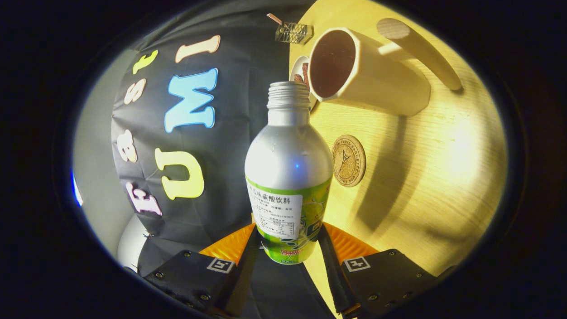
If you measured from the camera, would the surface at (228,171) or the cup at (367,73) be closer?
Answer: cup at (367,73)
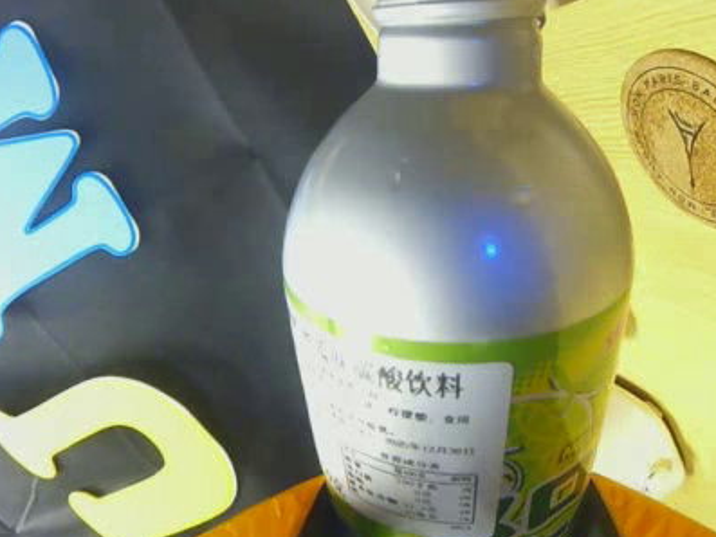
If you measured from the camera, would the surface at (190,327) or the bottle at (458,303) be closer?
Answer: bottle at (458,303)
